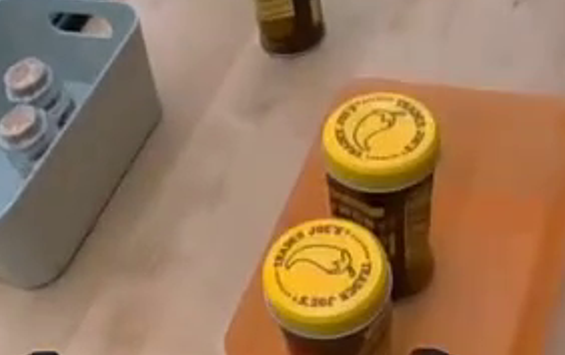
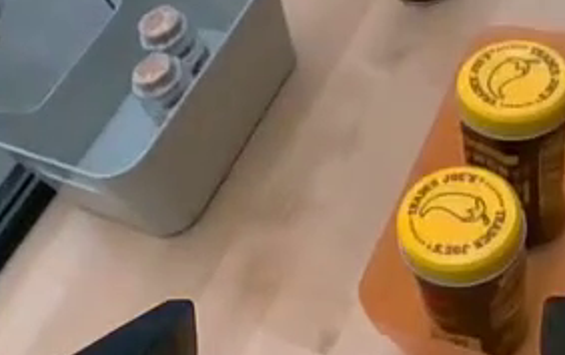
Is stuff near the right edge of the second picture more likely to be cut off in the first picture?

No.

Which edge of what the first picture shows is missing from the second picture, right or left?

Right.

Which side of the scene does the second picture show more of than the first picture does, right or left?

Left.

